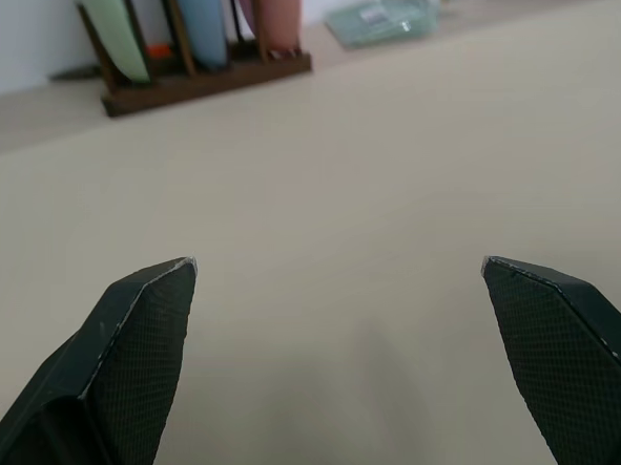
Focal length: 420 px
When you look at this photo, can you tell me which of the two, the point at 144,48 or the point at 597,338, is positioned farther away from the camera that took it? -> point at 144,48
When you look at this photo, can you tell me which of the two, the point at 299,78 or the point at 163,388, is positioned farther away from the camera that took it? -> point at 299,78
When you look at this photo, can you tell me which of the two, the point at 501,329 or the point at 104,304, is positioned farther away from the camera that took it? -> point at 501,329
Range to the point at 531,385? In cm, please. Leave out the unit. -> 8.2
